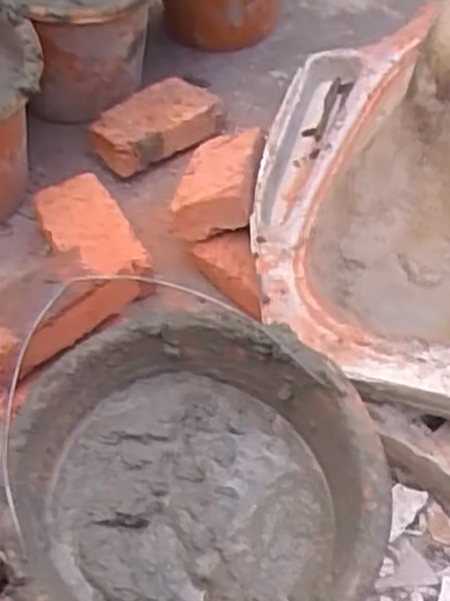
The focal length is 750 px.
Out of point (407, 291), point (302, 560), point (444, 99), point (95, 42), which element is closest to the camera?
point (302, 560)

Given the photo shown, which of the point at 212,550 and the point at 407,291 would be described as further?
the point at 407,291

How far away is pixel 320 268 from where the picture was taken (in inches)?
26.09

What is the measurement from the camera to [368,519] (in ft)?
1.46

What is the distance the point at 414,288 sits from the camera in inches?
23.23

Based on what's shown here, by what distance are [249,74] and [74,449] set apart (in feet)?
2.25

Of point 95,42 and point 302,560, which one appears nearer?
point 302,560

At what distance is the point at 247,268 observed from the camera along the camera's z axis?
74.8cm

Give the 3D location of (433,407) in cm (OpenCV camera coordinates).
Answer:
(16.6, 8.7, 60.3)

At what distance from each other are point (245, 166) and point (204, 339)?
0.29m

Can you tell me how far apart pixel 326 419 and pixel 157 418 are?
0.13 m

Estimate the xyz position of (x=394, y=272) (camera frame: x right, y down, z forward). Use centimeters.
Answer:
(13.0, -2.0, 59.1)

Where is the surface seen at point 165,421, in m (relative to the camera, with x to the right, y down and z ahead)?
(-0.045, 0.091, 0.551)

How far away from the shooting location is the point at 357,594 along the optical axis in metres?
0.42

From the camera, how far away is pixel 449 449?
61.5 centimetres

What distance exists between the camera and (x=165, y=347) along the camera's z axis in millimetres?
554

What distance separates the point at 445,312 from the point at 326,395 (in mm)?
151

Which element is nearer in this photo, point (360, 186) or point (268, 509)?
point (268, 509)

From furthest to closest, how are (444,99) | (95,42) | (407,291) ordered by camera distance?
(95,42)
(407,291)
(444,99)

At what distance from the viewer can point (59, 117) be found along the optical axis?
1031 millimetres

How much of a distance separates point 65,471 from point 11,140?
418mm

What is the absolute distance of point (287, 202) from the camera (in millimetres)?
787

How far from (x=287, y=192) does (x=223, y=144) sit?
10.3 centimetres
